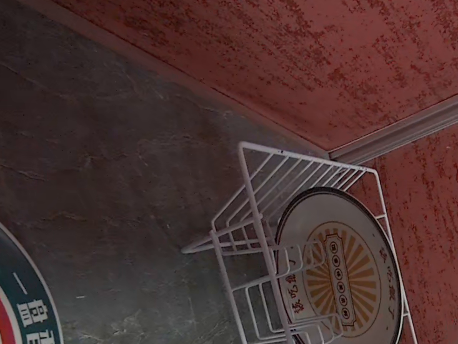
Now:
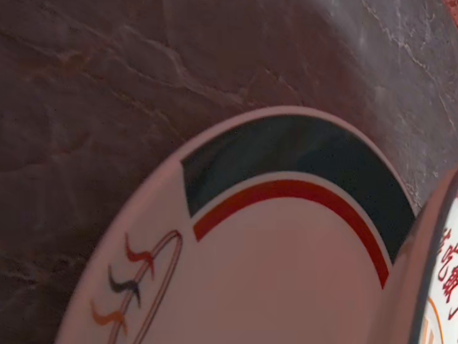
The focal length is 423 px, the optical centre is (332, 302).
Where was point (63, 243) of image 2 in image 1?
out of view
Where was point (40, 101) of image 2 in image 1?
out of view
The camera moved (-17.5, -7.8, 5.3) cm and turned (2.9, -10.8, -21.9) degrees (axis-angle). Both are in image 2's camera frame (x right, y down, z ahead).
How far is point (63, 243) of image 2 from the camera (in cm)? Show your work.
Same point in image 1: out of view, so can't triangulate
Depth by eye ≈ 11.2 cm
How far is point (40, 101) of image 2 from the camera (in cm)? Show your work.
Same point in image 1: out of view, so can't triangulate
Depth by eye ≈ 10.4 cm
